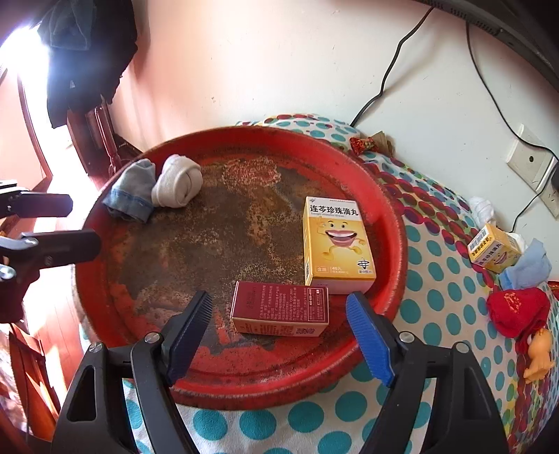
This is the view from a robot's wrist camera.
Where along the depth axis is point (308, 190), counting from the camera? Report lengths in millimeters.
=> About 250 mm.
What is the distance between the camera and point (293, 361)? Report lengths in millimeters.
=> About 132 mm.
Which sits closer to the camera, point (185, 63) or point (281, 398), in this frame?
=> Point (281, 398).
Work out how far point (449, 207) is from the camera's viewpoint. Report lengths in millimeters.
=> About 263 mm.
